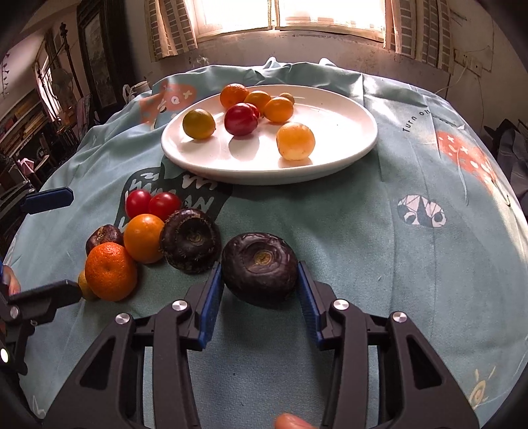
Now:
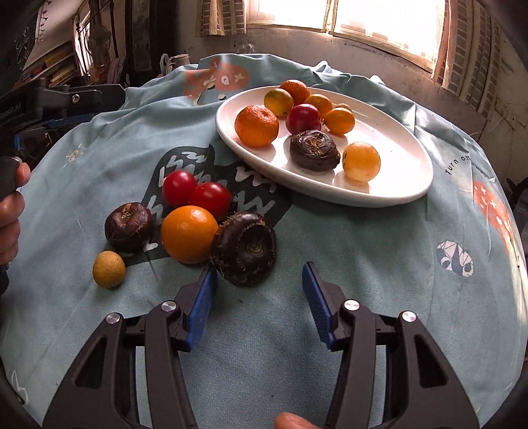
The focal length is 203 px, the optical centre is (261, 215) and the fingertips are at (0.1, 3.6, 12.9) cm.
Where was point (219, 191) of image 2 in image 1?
[170, 199]
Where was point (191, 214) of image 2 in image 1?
[143, 221]
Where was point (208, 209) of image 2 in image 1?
[157, 215]
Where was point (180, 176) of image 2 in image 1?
[138, 194]
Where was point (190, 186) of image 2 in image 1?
[146, 201]
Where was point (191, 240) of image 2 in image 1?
[145, 241]
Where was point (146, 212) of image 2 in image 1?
[116, 231]
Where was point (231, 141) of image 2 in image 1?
[170, 156]
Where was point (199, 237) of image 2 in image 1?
[150, 238]
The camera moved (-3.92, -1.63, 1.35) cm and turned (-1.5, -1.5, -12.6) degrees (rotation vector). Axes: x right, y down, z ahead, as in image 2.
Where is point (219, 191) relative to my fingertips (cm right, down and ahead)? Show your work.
Match in image 1: (170, 199)
Lens distortion: too large to triangulate
Estimated depth ≈ 14.0 cm
Right of the camera = (x − centre x) × depth / focal length = (219 − 261) × 14.0 / 203 = -2.9 cm
Down from the camera = (y − centre y) × depth / focal length = (191 − 215) × 14.0 / 203 = -1.7 cm
From the fingertips = (right, down, depth) − fingertips = (-2.9, -1.7, 14.0) − (0.1, 3.6, 12.9) = (-3.0, -5.3, 1.1) cm
If I closed now, would that point be between the fingertips? no
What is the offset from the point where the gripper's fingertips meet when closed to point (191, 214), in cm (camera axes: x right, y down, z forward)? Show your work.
Match in image 1: (143, 221)
Lens distortion: too large to triangulate
Estimated depth ≈ 11.6 cm
Right of the camera ≈ -4.2 cm
Down from the camera ≈ 0.0 cm
From the fingertips = (right, down, depth) − fingertips = (-4.2, 0.0, 11.6) − (0.1, 3.6, 12.9) = (-4.3, -3.6, -1.3) cm
If I closed now, would that point be between the fingertips? no
